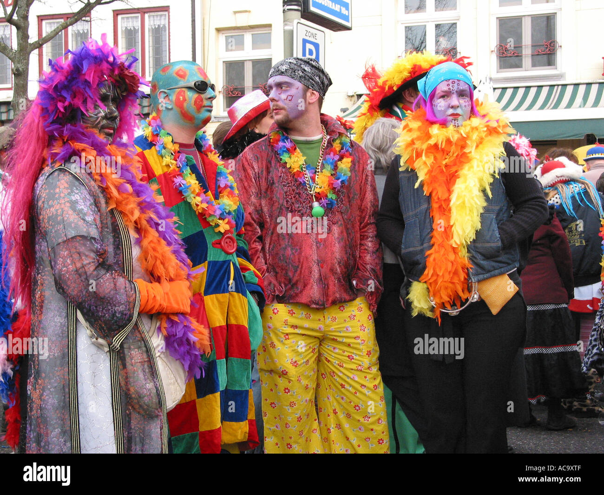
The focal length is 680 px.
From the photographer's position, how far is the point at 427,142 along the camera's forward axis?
331cm

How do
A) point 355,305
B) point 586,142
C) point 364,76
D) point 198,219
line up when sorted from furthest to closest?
1. point 586,142
2. point 364,76
3. point 355,305
4. point 198,219

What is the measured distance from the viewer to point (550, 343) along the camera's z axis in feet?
16.4

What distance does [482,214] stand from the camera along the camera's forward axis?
127 inches

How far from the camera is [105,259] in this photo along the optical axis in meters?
2.29

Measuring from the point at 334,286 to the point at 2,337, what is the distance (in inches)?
63.2

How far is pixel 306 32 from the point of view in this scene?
527cm

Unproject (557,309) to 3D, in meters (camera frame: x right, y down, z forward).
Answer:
(1.88, 0.46, 5.03)

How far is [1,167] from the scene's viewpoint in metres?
3.98

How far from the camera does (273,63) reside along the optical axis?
13734 mm

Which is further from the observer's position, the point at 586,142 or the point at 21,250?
the point at 586,142

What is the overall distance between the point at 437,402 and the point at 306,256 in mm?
936

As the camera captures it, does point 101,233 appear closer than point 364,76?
Yes

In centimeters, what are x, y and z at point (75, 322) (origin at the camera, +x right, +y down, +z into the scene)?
(-74, 24, 222)

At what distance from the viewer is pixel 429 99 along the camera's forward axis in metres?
3.39

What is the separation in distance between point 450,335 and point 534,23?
1098cm

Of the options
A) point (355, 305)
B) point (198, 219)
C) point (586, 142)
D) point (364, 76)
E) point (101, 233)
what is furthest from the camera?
point (586, 142)

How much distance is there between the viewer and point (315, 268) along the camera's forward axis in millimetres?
3346

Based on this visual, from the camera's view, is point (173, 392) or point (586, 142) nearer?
point (173, 392)

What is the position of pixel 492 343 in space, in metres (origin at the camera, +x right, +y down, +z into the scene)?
(0.88, 0.44, 3.14)

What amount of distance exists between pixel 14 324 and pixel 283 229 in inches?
51.7

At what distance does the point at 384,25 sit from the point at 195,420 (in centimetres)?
1131

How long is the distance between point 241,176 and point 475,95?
1.47m
